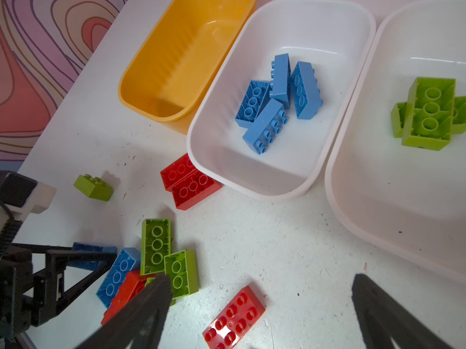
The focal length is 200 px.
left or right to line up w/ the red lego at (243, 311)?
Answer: left
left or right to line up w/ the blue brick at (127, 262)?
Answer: left
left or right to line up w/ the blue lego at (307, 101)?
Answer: right
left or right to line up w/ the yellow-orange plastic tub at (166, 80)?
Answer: left
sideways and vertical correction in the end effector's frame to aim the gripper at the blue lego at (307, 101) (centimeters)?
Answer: 6.2 centimeters right; 5.4 centimeters up
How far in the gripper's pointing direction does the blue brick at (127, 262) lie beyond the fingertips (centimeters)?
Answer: ~12.5 centimeters
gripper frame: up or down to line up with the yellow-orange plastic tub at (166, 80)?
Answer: up
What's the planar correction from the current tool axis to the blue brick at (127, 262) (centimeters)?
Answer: 17.4 centimeters left; 13.1 centimeters down
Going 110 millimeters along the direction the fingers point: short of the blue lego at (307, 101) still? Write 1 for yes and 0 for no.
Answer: 1
